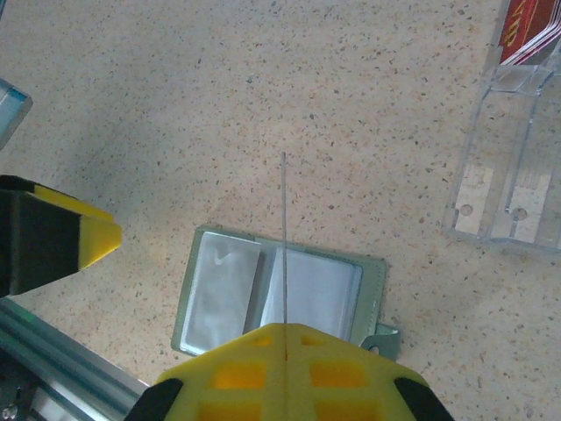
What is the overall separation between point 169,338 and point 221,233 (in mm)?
102

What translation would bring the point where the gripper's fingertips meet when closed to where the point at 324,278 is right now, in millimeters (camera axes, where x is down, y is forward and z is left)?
(9, 142, -28)

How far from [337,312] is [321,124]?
0.459 feet

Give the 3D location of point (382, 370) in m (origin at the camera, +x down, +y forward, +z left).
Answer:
(0.030, 0.066, -0.019)

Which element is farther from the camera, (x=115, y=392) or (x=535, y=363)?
(x=115, y=392)

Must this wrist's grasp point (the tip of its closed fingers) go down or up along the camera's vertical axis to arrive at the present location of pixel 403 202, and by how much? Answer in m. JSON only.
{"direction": "up", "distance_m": 0.043}

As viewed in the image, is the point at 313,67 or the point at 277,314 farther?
the point at 313,67

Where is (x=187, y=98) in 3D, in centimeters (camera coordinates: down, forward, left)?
(-11.0, 32.6, 9.0)

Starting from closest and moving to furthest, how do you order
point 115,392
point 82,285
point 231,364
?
point 231,364 < point 115,392 < point 82,285

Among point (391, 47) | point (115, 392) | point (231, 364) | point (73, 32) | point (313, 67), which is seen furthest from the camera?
point (73, 32)

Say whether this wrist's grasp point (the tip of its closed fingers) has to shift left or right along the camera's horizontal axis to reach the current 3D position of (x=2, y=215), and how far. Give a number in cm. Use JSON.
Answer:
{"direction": "left", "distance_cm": 15.9}

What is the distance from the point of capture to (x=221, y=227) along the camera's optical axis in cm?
28.9

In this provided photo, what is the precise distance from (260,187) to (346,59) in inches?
4.74

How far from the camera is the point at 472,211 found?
21.5 cm

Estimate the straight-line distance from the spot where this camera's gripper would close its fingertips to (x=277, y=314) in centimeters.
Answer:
15.8

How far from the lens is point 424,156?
231mm

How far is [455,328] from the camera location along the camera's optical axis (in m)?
0.209

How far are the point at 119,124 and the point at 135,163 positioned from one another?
53mm

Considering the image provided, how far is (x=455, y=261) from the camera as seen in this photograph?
215mm

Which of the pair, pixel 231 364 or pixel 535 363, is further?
pixel 535 363

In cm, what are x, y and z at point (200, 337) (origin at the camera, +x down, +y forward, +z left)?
(9.7, 27.0, 6.4)

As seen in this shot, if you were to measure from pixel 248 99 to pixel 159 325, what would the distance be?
213 millimetres

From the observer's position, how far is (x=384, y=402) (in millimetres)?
56

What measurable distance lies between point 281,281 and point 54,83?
1.276 feet

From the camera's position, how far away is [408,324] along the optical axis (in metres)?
0.221

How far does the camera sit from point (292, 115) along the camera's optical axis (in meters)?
0.278

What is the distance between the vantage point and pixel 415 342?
217mm
